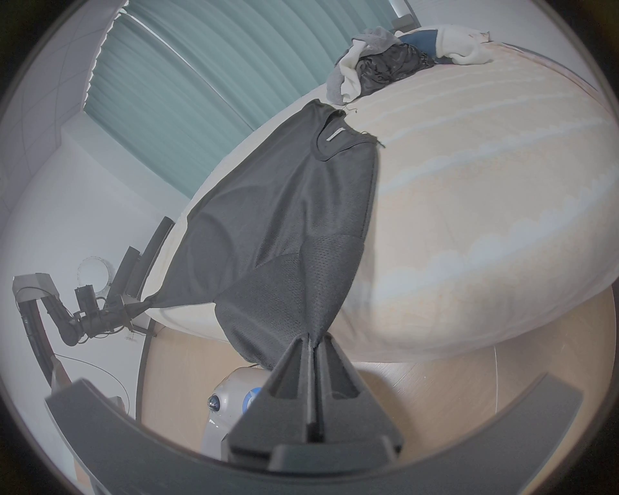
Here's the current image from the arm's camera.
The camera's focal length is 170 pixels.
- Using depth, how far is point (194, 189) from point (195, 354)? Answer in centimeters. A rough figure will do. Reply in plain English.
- Around 218 cm, point to point.
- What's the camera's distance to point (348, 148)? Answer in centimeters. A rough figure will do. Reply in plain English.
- 18 cm from the camera.
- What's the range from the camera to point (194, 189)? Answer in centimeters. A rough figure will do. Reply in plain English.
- It's 209 cm away.
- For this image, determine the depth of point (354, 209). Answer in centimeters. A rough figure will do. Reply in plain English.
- 12 cm or so.
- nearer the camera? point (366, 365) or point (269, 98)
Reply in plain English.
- Pretty sure it's point (366, 365).
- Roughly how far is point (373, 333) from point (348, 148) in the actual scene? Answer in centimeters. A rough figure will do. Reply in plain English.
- Around 19 cm.
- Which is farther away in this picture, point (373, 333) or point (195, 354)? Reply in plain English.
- Point (195, 354) is the farther one.
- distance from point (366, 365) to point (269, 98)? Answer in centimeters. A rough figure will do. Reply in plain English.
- My estimate is 193 cm.
